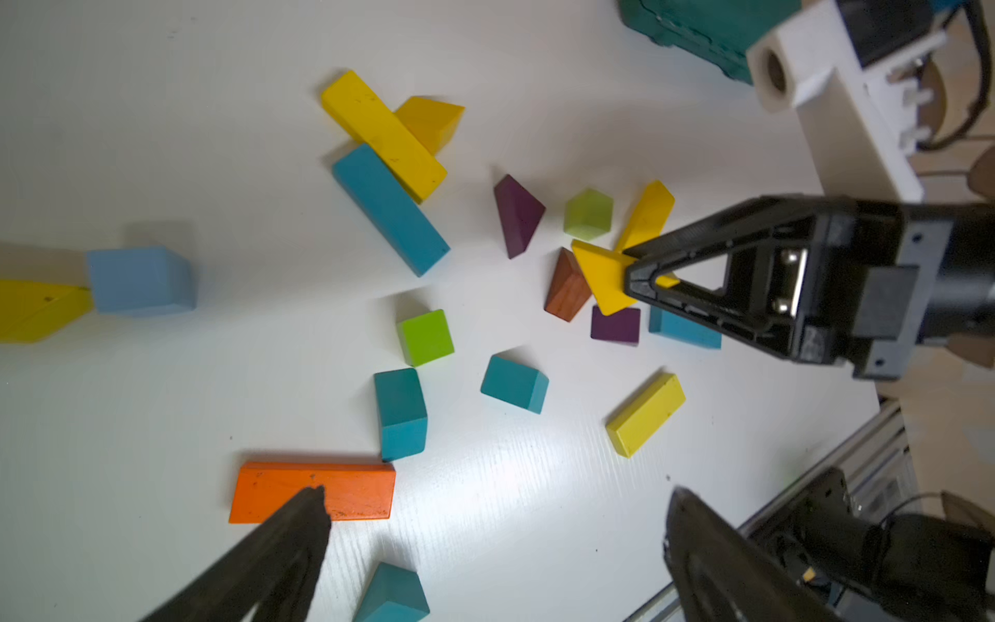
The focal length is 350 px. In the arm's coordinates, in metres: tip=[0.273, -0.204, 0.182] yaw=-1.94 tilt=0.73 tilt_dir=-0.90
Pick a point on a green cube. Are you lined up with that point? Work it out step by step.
Green cube: pixel (426, 342)
Spot straight below the gripper: (404, 424)
Offset right in the image ≈ 0.012 m
Offset up in the image ≈ 0.050 m
Image right, in the arm's axes = (cos(yaw), sin(yaw)) = (cos(-1.94), sin(-1.94)) = (-0.361, -0.933)
Image up, in the arm's axes = (-sin(yaw), cos(yaw)) = (0.933, -0.361)
Move = offset right × image right + offset up × image up = 0.012 × (-0.361, -0.933) + 0.050 × (0.933, -0.361) = (0.042, -0.029) m
Target = tip + move = (0.273, -0.204) + (0.042, -0.029) = (0.315, -0.233) m
Length of the move = √(0.042² + (-0.029)²) = 0.051 m
Lined up (within 0.02 m)? 0.051 ≥ 0.02, so no
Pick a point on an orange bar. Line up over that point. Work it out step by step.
Orange bar: pixel (357, 484)
Spot straight below the gripper: (404, 424)
Offset right in the image ≈ -0.025 m
Offset up in the image ≈ -0.035 m
Image right, in the arm's axes = (cos(yaw), sin(yaw)) = (cos(-1.94), sin(-1.94)) = (-0.361, -0.933)
Image up, in the arm's axes = (-sin(yaw), cos(yaw)) = (0.933, -0.361)
Move = offset right × image right + offset up × image up = -0.025 × (-0.361, -0.933) + (-0.035) × (0.933, -0.361) = (-0.024, 0.036) m
Target = tip + move = (0.273, -0.204) + (-0.024, 0.036) = (0.249, -0.168) m
Length of the move = √((-0.024)² + 0.036²) = 0.043 m
Lined up already (within 0.02 m)? 0.043 ≥ 0.02, so no
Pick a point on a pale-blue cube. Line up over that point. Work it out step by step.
Pale-blue cube: pixel (140, 279)
Spot straight below the gripper: (404, 424)
Offset right in the image ≈ -0.134 m
Offset up in the image ≈ 0.076 m
Image right, in the arm's axes = (cos(yaw), sin(yaw)) = (cos(-1.94), sin(-1.94)) = (-0.361, -0.933)
Image up, in the arm's axes = (-sin(yaw), cos(yaw)) = (0.933, -0.361)
Move = offset right × image right + offset up × image up = -0.134 × (-0.361, -0.933) + 0.076 × (0.933, -0.361) = (0.119, 0.098) m
Target = tip + move = (0.273, -0.204) + (0.119, 0.098) = (0.392, -0.106) m
Length of the move = √(0.119² + 0.098²) = 0.154 m
Lined up already (within 0.02 m)? 0.154 ≥ 0.02, so no
